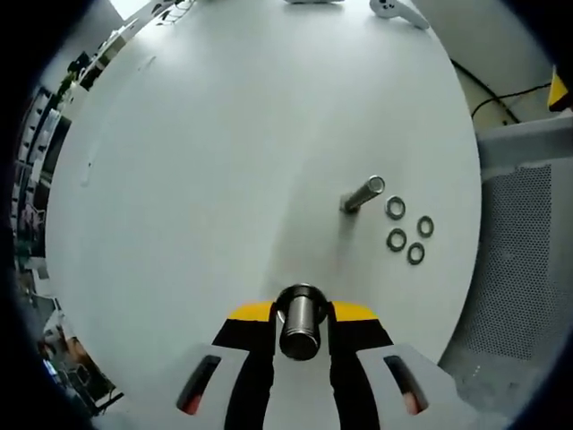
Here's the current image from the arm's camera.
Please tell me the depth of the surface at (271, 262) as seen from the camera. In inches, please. I'd say 5.7 inches.
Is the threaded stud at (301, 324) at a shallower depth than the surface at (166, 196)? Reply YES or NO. YES
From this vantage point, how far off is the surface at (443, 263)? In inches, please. Roughly 5.5 inches from the viewpoint.
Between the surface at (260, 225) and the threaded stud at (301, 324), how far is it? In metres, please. About 0.086 metres, straight-line.
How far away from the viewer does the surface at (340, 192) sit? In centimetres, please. 14.9 centimetres from the camera.
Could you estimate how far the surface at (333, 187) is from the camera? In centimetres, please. That's 14.9 centimetres.
